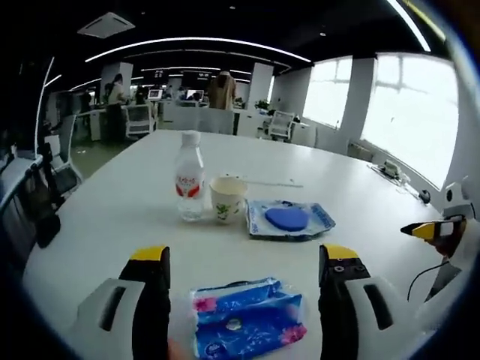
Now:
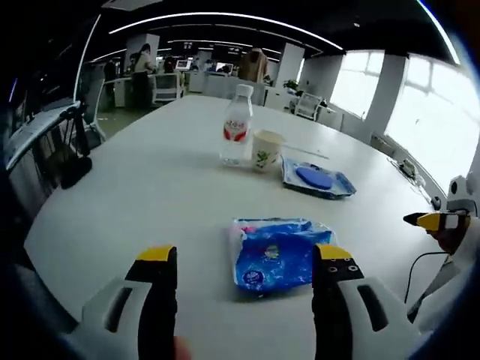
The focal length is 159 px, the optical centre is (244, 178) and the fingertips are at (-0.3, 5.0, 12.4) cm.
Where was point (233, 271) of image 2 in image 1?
[193, 345]
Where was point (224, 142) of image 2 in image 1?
[179, 198]
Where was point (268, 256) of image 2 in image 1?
[229, 328]
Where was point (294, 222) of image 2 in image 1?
[260, 284]
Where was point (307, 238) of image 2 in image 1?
[272, 306]
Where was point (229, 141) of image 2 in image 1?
[183, 197]
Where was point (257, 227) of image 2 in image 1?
[217, 297]
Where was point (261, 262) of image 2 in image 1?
[222, 334]
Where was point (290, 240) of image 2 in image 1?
[253, 311]
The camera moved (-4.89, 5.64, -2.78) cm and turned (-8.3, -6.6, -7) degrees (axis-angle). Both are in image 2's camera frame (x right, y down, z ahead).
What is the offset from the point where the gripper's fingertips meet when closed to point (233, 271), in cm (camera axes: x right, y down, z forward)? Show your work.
Match in image 1: (193, 345)
Lens distortion: too large to triangulate
Depth by eye ≈ 16.7 cm
Right of the camera ≈ -1.4 cm
Down from the camera ≈ 11.2 cm
From the fingertips = (right, down, depth) - fingertips = (-1.4, 11.2, 16.7) - (-0.3, 5.0, 12.4) = (-1.1, 6.2, 4.3) cm
If I closed now, would that point be between the fingertips? no
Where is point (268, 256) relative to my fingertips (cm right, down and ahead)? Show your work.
Match in image 1: (229, 328)
Lens distortion: too large to triangulate
Depth by eye ≈ 17.0 cm
Right of the camera ≈ 2.7 cm
Down from the camera ≈ 9.2 cm
From the fingertips = (right, down, depth) - fingertips = (2.7, 9.2, 17.0) - (-0.3, 5.0, 12.4) = (3.0, 4.2, 4.6) cm
If I closed now, would that point be between the fingertips? no
